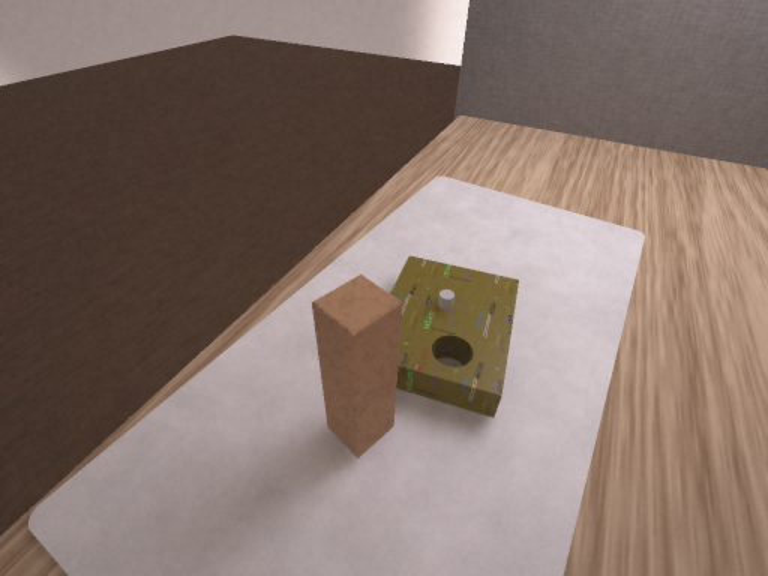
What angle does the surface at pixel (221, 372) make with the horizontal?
0 degrees
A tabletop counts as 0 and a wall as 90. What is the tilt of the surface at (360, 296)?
0 degrees
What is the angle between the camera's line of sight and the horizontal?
41 degrees
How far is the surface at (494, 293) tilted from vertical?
90 degrees
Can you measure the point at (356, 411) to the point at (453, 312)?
0.14 meters
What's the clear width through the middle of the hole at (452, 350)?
0.03 meters
